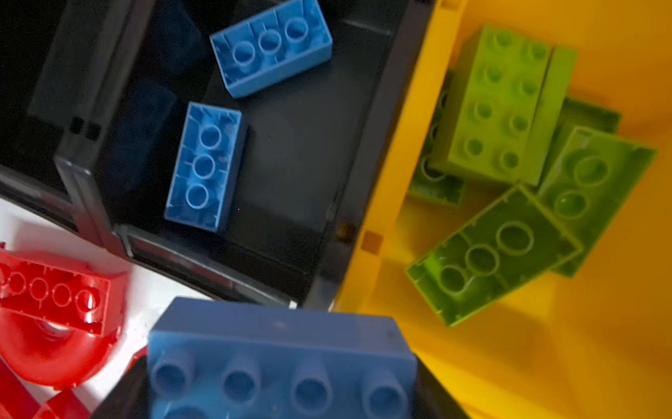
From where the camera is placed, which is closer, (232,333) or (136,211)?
(232,333)

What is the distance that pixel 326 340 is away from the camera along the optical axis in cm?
8.2

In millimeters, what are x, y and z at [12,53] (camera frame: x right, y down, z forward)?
(-206, -93, 179)

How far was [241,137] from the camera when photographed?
18.7 centimetres

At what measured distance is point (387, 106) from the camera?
0.133m

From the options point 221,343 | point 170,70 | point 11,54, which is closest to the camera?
point 221,343

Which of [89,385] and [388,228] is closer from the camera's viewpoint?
[388,228]

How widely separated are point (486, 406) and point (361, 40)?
0.180 m

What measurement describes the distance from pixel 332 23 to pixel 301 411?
0.637 feet

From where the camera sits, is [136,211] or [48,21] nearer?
[136,211]

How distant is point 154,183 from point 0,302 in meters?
0.124

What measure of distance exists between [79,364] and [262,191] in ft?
0.484

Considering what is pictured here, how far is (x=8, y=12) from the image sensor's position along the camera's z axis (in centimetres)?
17.0

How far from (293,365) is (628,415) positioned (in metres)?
0.139

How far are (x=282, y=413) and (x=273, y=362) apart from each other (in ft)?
0.041

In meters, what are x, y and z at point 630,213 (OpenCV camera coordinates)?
(0.130, 0.000, 0.183)

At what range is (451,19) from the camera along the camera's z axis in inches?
5.18

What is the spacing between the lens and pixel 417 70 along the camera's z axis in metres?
0.132

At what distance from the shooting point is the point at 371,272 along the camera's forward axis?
0.129 meters

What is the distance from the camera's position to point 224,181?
17.8 cm

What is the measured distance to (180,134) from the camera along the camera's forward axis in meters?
0.185

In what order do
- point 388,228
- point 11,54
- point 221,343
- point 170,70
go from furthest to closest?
point 11,54 → point 170,70 → point 388,228 → point 221,343

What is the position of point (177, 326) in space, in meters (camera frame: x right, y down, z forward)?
(-0.037, 0.025, 0.077)
